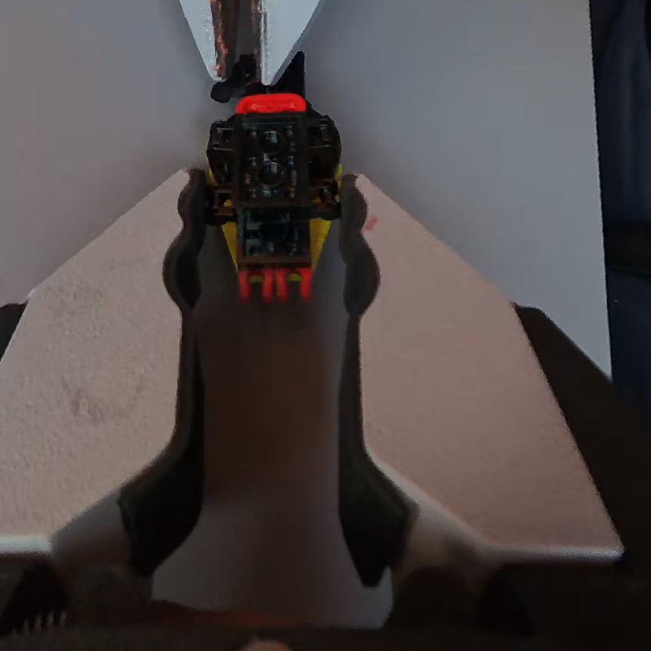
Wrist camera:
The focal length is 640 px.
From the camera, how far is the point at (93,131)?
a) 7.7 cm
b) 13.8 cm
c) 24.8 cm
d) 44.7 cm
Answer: b
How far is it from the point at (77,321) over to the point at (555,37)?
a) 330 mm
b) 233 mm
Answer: b
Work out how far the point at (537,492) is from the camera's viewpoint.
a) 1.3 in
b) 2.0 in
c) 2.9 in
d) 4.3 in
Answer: c
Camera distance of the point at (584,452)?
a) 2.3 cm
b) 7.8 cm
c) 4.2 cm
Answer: b
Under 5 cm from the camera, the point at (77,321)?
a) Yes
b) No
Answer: b
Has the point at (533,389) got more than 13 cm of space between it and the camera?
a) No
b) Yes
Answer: a
